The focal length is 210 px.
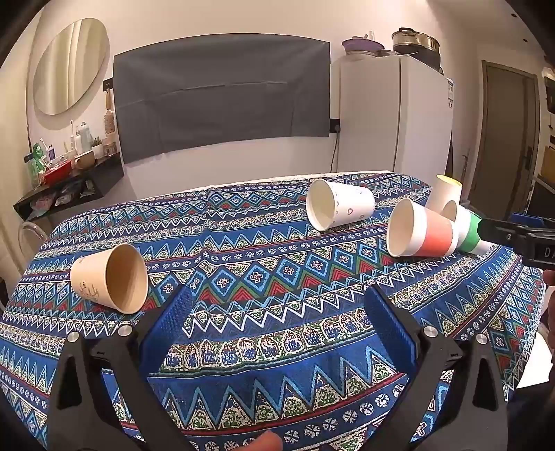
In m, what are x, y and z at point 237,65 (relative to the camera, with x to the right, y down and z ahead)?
(-0.193, -0.792, 0.823)

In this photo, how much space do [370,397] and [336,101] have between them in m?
1.324

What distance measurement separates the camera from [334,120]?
1127 mm

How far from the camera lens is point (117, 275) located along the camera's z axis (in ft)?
0.641

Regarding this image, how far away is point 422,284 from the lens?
8.02 inches

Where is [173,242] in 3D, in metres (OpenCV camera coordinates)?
(-0.149, 0.024, 0.285)

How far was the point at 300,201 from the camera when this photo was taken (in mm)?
398

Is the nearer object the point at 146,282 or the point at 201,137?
the point at 146,282

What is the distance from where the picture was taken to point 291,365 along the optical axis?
5.61 inches

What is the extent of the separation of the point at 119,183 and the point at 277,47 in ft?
3.624

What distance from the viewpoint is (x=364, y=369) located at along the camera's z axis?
132mm

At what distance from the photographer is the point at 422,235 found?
207 millimetres

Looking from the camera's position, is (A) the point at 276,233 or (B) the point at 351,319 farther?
(A) the point at 276,233

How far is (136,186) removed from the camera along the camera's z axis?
961 millimetres

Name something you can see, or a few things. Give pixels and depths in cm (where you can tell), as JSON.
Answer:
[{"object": "patterned tablecloth", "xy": [263, 312], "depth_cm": 18.9}, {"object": "white heart cup", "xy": [340, 208], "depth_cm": 27.2}, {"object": "white fridge", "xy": [392, 114], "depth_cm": 75.4}, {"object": "red-banded cup", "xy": [423, 234], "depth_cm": 20.7}, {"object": "tan cup", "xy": [110, 278], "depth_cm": 19.2}, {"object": "green-banded cup", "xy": [468, 232]}]

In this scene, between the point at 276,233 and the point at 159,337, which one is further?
the point at 276,233

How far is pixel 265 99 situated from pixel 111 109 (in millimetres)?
818

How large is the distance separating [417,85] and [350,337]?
99.9 cm
